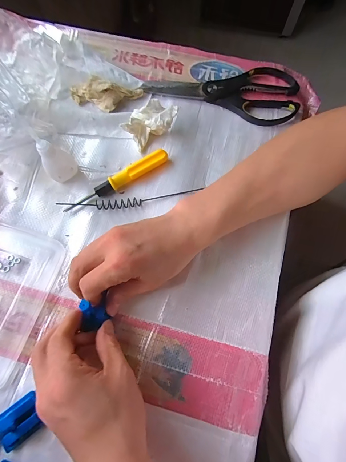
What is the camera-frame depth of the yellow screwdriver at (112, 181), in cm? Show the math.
Edges: (64, 212), (166, 152)
Physical size across the view ≈ 14.8 cm
Size in pixels = √((166 − 64)² + (212 − 152)²) = 118 px
Focal length ≈ 250 px
Depth = focal length × physical size / size in pixels = 250 × 14.8 / 118 = 31.4 cm
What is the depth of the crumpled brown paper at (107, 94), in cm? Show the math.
Edges: (70, 89), (143, 94)
Physical size across the view ≈ 10.0 cm
Size in pixels = √((143 − 70)² + (94 − 89)²) = 73 px
Depth = focal length × physical size / size in pixels = 250 × 10.0 / 73 = 34.2 cm
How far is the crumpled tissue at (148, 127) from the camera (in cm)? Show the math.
Edges: (135, 141), (177, 106)
Physical size across the view ≈ 7.2 cm
Size in pixels = √((177 − 135)² + (141 − 106)²) = 55 px
Depth = focal length × physical size / size in pixels = 250 × 7.2 / 55 = 32.7 cm
